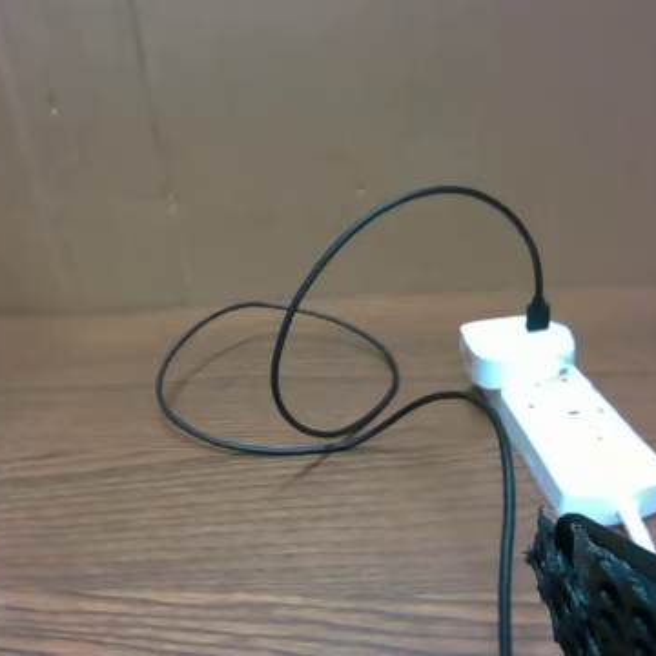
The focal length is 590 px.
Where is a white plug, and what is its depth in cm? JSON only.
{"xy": [605, 480], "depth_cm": 31.7}
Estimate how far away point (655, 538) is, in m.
0.31
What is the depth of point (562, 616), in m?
0.09
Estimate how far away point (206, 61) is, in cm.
54.3
